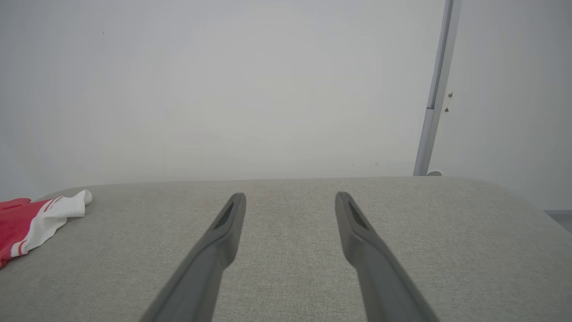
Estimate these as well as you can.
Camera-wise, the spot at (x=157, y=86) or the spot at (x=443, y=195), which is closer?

spot at (x=443, y=195)

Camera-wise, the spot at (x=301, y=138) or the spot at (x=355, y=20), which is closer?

spot at (x=355, y=20)

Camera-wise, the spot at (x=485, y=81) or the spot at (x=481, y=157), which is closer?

spot at (x=485, y=81)

